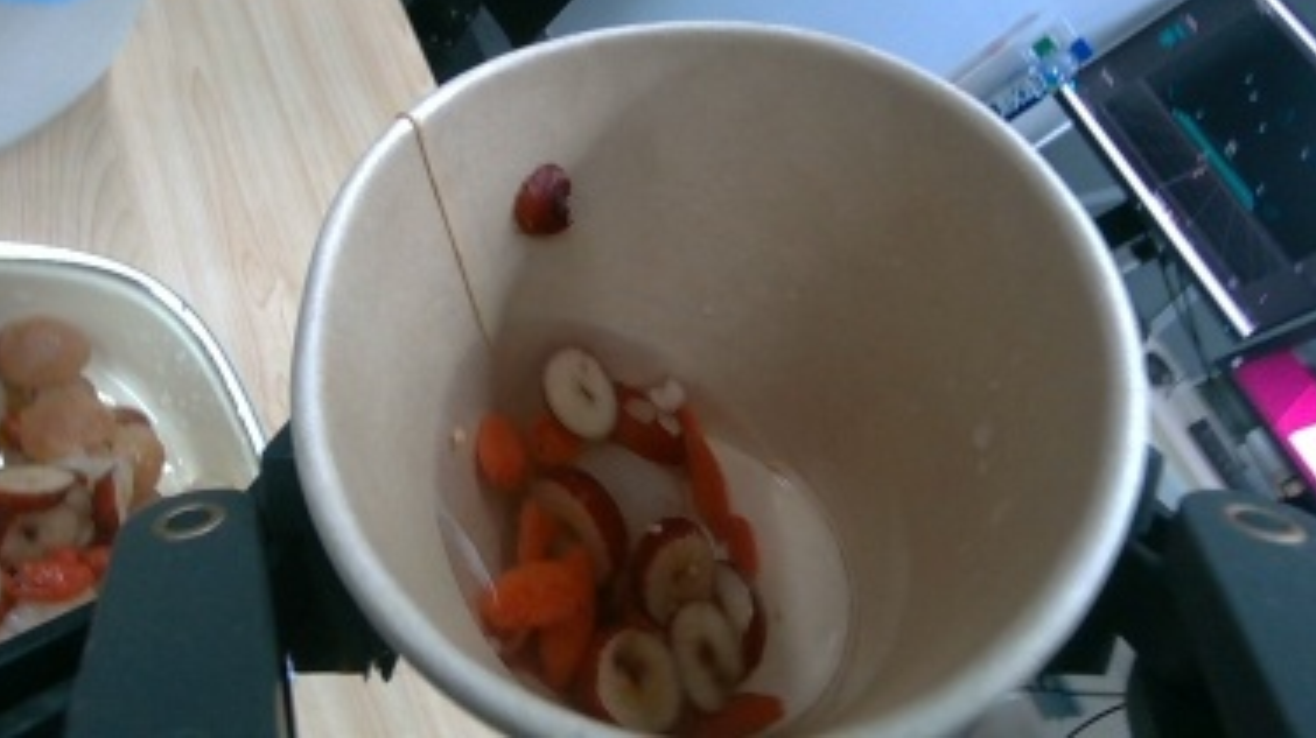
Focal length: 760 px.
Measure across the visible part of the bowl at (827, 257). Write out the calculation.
Physical size ≈ 7.7 cm
Edges: (295, 379), (1139, 379)
Size in pixels = 1139 - 295 = 844 px
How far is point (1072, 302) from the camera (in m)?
0.075
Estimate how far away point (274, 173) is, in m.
0.432
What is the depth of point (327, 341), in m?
0.074
